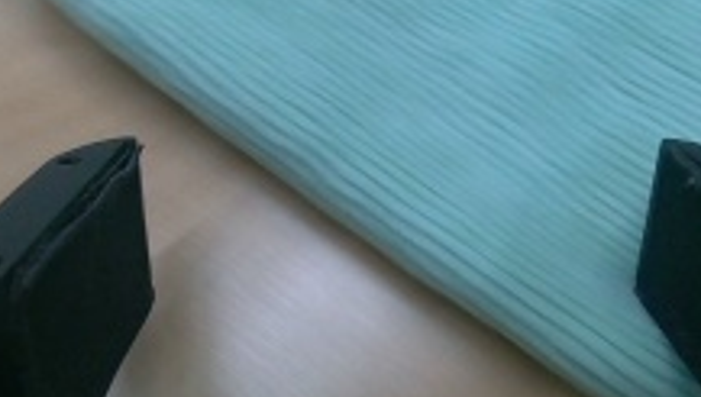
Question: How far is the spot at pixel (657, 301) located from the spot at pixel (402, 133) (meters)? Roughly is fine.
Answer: 0.05 m.

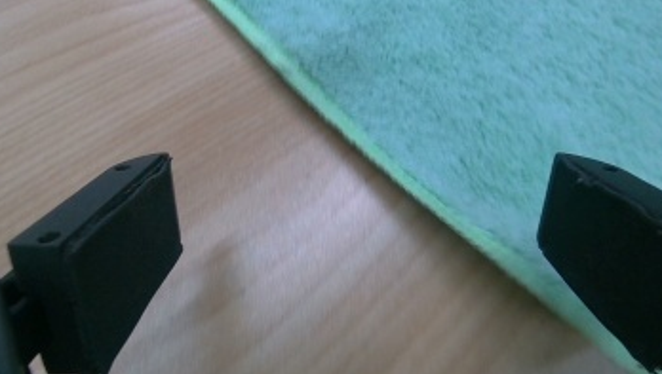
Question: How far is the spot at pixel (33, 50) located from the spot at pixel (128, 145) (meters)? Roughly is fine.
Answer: 0.06 m.

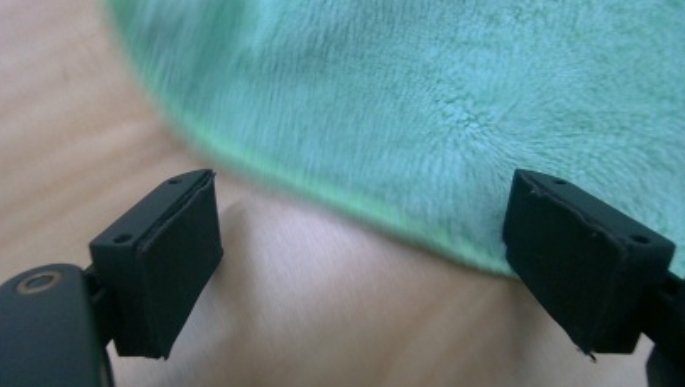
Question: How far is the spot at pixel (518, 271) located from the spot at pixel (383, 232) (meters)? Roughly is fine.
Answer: 0.04 m.

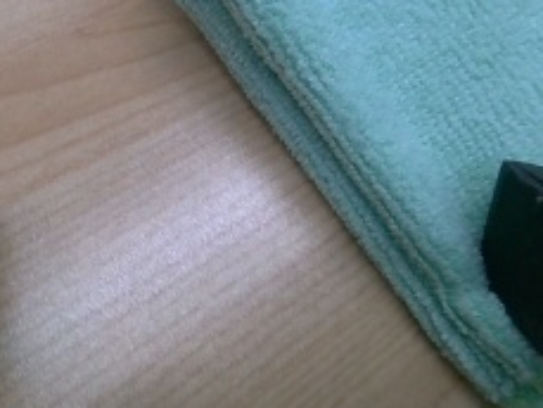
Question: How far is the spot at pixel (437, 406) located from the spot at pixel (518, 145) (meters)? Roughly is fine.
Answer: 0.05 m.

